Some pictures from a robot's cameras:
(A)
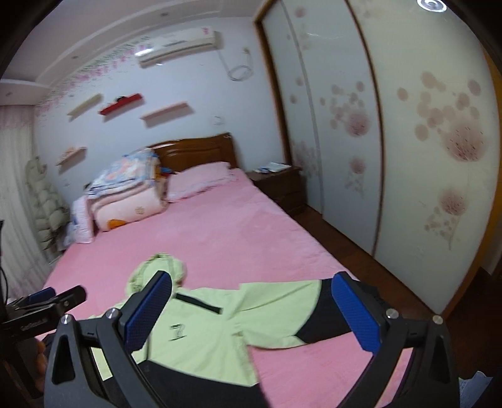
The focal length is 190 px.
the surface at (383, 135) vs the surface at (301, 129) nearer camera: The surface at (383, 135).
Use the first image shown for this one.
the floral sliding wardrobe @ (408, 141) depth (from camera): 0.650 m.
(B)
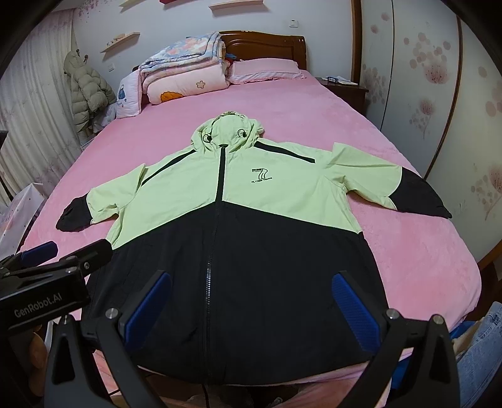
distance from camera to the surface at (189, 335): 0.225 m.
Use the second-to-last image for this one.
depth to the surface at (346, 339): 0.320 m.
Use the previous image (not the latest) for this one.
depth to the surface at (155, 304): 0.085 m.
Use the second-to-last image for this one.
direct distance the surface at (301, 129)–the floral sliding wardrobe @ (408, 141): 1.165 m.
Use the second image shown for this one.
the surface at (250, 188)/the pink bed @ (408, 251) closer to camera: The pink bed @ (408, 251).
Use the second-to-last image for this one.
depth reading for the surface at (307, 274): 0.542 m.
